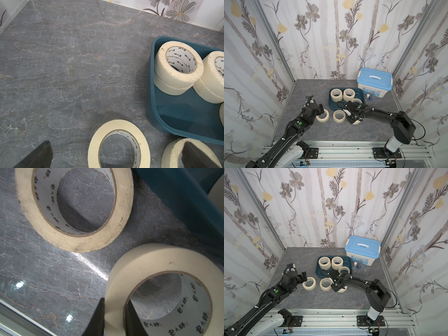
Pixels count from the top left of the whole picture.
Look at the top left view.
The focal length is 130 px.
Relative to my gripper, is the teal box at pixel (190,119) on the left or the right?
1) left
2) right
2)
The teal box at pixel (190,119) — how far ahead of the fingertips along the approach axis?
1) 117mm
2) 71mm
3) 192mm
3)
